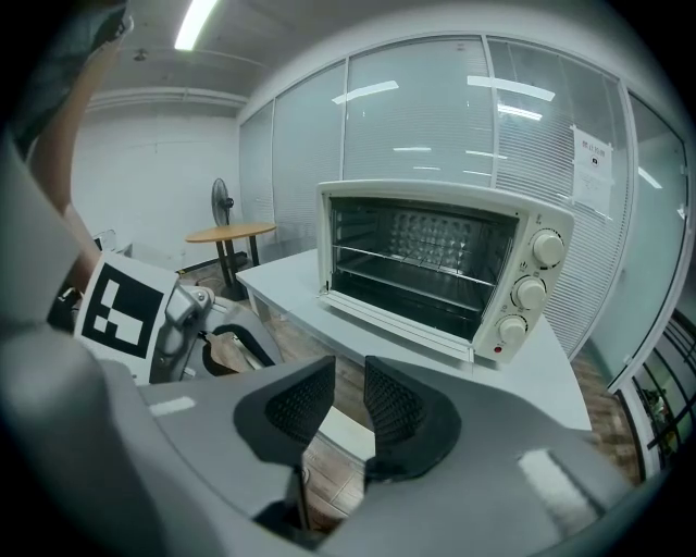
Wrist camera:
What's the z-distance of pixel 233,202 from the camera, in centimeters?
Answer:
approximately 222.0 cm
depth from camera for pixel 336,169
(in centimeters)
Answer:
approximately 126.9 cm
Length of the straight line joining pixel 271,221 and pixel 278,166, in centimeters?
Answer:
approximately 72.9 cm
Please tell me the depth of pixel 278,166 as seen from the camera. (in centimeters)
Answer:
approximately 165.7 cm
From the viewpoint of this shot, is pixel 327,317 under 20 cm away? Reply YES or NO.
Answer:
NO
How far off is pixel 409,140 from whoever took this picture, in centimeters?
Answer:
approximately 88.1 cm
